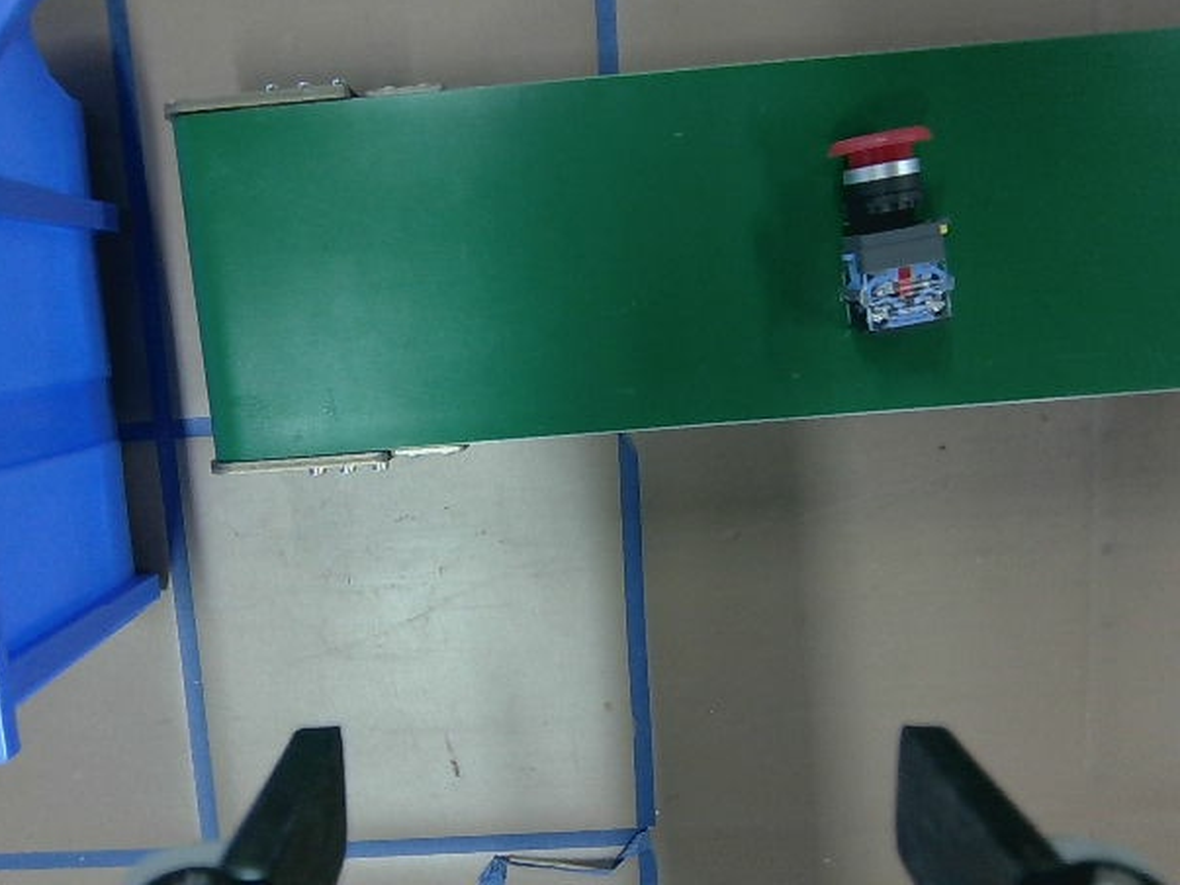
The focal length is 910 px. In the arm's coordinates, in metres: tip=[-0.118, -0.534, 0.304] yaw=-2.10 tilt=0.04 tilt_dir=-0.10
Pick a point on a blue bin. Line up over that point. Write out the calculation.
Blue bin: at (34, 560)
Spot straight below the gripper: (597, 482)
Offset right in the image ≈ -0.241 m
Offset up in the image ≈ -0.016 m
Image right, in the arm's axes = (cos(yaw), sin(yaw)) = (cos(-2.10), sin(-2.10)) = (-0.505, -0.863)
Image up, in the arm's axes = (-sin(yaw), cos(yaw)) = (0.863, -0.505)
Move = offset right * image right + offset up * image up = -0.241 * (-0.505, -0.863) + (-0.016) * (0.863, -0.505) = (0.108, 0.216) m
Target = tip + move = (-0.118, -0.534) + (0.108, 0.216) = (-0.010, -0.318) m
Length of the move = sqrt(0.108^2 + 0.216^2) = 0.241 m
Lined up to begin with (within 0.02 m)? 0.241 >= 0.02, so no
